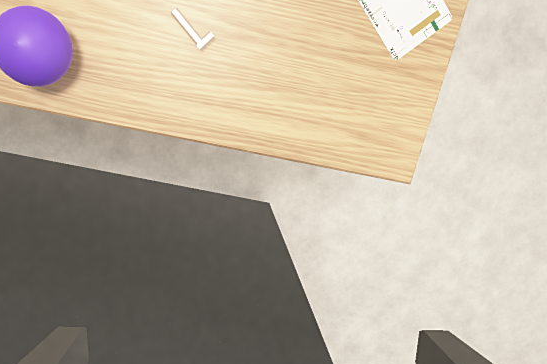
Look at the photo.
> Determine the lateral and vertical displacement of the end effector required to align it with the hex key in the end effector's frame.
[a] right 3.4cm / down 11.0cm
[b] left 3.4cm / up 11.0cm
[c] left 3.4cm / down 11.0cm
[d] right 3.4cm / up 11.0cm
[b]
> How far is the hex key in front of your fingers, counting only the direction they point?
[a] 28.3cm
[b] 19.1cm
[c] 41.9cm
[a]
> how far do I still have to push forward to be even with the card
[a] 28.9cm
[b] 50.0cm
[a]
> How far must you still advance to be level with the ball?
[a] 23.4cm
[b] 46.7cm
[c] 11.7cm
[a]
